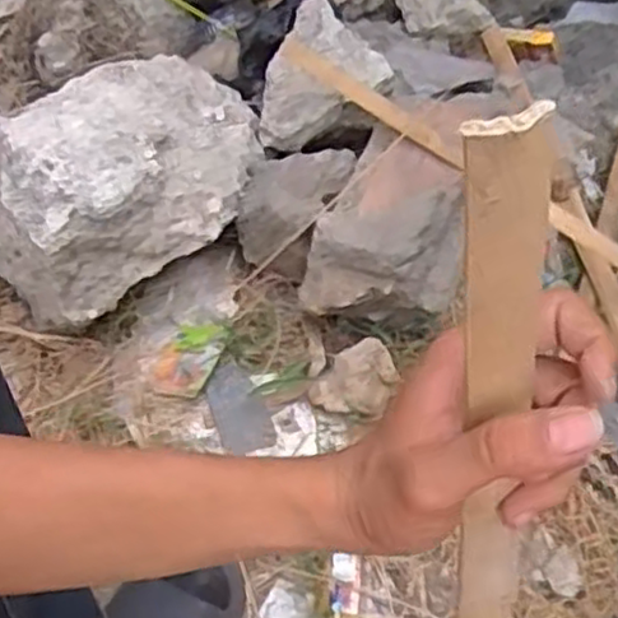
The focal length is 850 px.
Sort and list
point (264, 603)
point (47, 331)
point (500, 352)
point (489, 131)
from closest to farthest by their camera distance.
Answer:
point (489, 131)
point (500, 352)
point (264, 603)
point (47, 331)

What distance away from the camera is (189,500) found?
35.6cm

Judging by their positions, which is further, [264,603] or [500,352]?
[264,603]

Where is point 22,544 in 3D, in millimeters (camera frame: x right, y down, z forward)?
(-126, 104, 356)

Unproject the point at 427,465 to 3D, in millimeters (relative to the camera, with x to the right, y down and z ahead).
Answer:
(42, 57, 308)

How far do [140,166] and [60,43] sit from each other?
346mm

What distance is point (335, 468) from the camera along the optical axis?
0.346m

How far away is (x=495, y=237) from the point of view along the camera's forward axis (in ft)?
0.838

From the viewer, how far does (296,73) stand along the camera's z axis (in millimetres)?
1039

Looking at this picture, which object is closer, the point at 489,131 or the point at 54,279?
the point at 489,131

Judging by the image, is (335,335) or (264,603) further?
(335,335)

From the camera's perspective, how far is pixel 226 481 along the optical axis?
0.354 meters

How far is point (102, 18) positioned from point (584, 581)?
0.891m

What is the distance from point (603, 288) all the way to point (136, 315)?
52.2cm

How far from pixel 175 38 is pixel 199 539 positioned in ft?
3.186

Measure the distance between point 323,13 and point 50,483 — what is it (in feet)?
2.843

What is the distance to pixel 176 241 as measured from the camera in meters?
0.925

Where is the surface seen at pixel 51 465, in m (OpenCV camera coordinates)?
(-0.114, 0.069, 0.360)

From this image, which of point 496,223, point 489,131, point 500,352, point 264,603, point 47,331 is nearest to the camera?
point 489,131

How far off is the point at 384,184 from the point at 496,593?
0.584 meters

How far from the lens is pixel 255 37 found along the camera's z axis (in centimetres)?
110.8

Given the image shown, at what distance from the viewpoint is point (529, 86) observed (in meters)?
1.121

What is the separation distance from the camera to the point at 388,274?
2.935 ft
